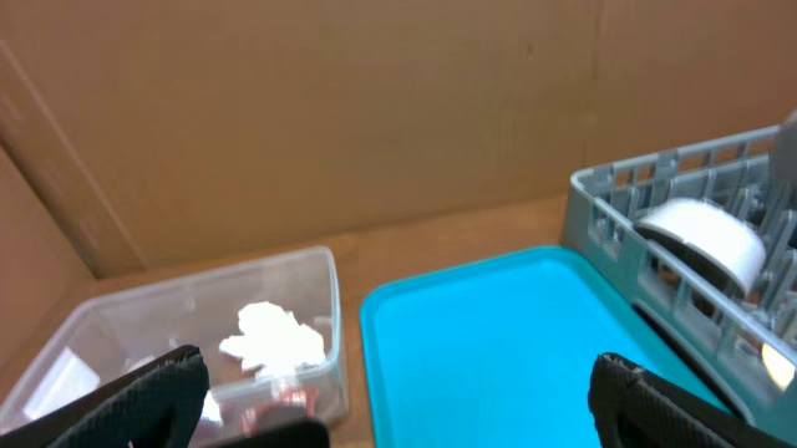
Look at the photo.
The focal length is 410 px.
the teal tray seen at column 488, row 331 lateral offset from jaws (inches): right by 4.1
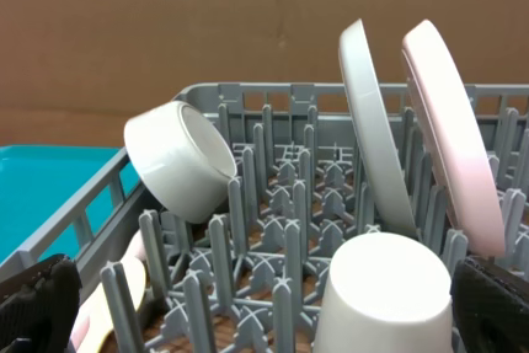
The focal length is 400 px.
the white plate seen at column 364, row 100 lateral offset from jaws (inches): right by 2.5
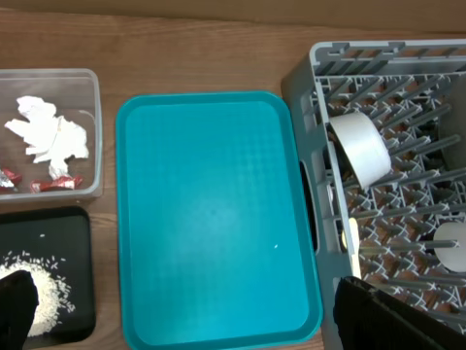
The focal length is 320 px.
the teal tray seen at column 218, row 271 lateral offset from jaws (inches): right by 2.0
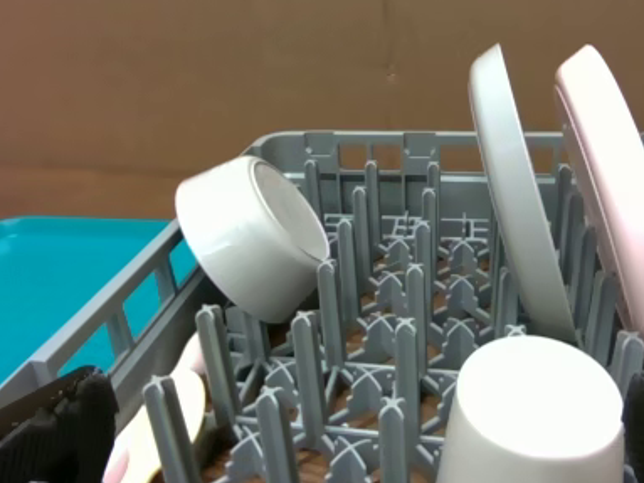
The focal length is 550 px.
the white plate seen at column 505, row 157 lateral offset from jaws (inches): right by 2.5
